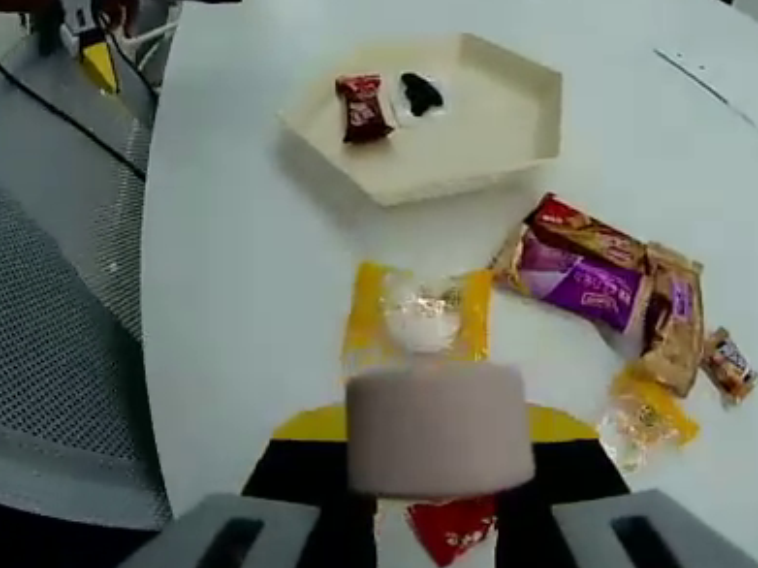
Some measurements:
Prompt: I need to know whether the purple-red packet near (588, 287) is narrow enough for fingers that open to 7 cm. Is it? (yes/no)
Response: yes

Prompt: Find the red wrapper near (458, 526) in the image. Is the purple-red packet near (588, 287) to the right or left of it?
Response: right

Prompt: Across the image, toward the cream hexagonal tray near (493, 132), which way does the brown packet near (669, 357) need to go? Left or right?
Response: left

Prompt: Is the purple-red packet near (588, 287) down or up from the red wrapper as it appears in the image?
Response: up

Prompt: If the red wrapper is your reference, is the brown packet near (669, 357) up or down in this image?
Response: up

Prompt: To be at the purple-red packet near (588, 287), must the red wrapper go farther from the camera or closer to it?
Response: farther

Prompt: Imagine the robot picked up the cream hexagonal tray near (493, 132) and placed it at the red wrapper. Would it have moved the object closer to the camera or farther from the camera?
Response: closer

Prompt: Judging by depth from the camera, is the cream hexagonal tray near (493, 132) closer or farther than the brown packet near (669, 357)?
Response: farther

